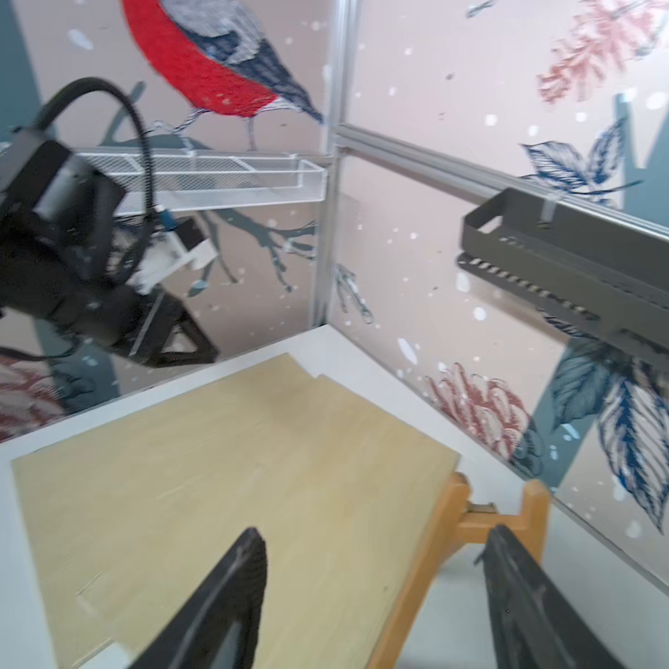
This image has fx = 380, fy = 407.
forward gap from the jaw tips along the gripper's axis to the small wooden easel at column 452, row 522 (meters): 0.147
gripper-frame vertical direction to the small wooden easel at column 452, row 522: down
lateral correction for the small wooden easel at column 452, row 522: right
